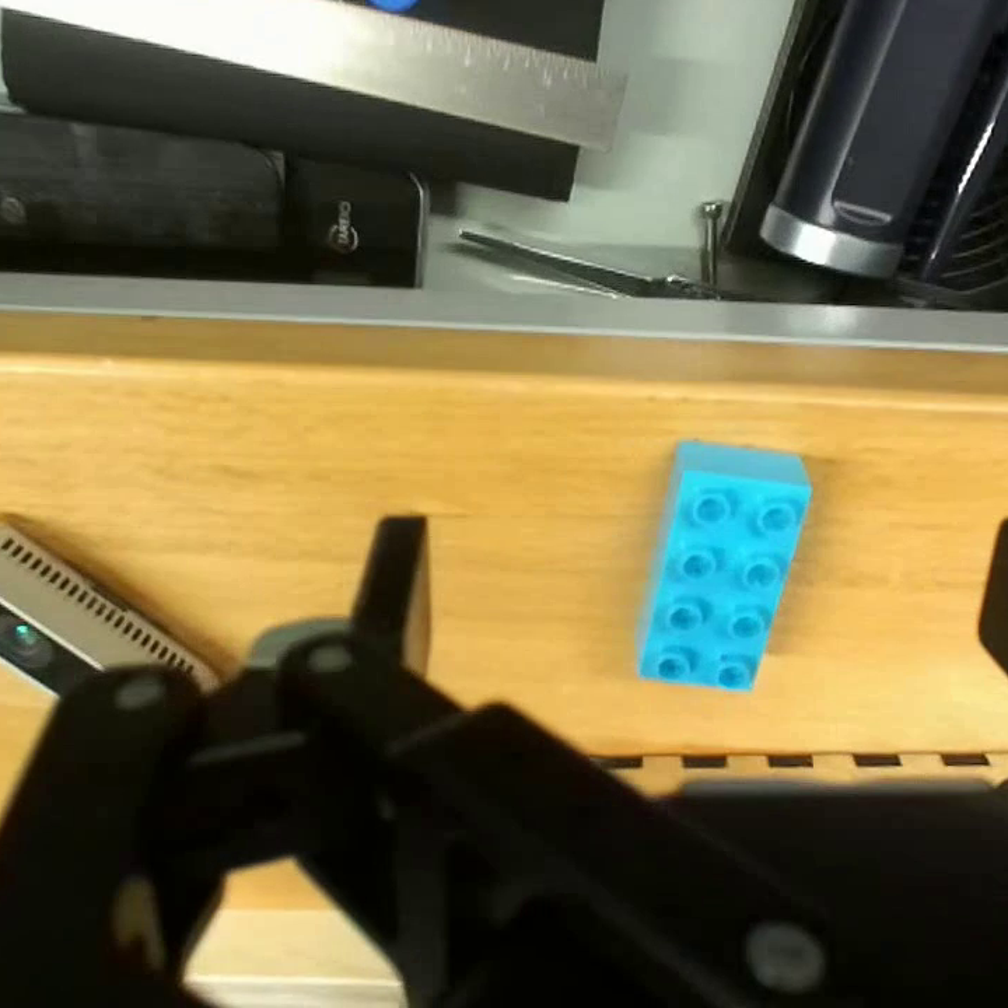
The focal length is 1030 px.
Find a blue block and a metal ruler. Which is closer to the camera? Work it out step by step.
Blue block: at (737, 501), depth: about 25.0 cm
Metal ruler: at (363, 51), depth: about 32.9 cm
Compare the depths: 25.0 < 32.9
Closer: blue block
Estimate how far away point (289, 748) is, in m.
0.110
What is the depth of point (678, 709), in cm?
31.1
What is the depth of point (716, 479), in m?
0.249
